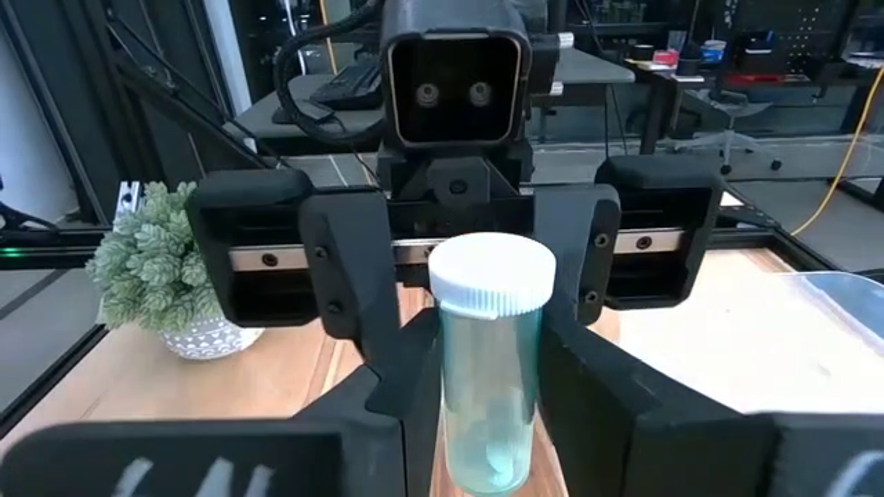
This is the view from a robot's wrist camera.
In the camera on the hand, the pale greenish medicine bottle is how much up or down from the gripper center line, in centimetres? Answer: 1.8 centimetres up
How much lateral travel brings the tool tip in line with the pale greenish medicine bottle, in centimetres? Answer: 0.2 centimetres left
